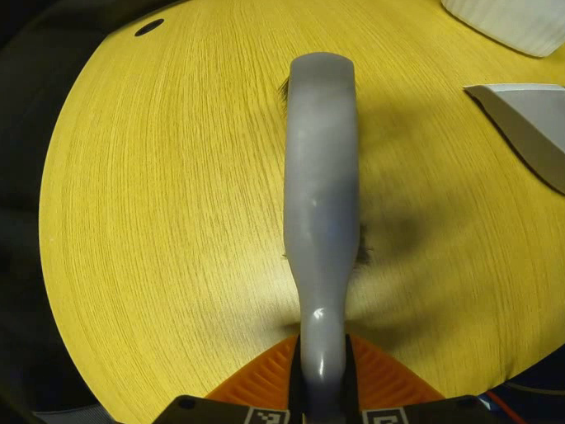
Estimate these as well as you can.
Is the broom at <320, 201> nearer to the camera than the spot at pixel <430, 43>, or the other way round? the broom at <320, 201>
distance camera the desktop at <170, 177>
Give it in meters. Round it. The depth is 0.18 meters.
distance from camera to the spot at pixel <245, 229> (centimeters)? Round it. The camera is 16 centimeters from the spot at pixel <245, 229>.
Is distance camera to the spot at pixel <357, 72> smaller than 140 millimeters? Nope.
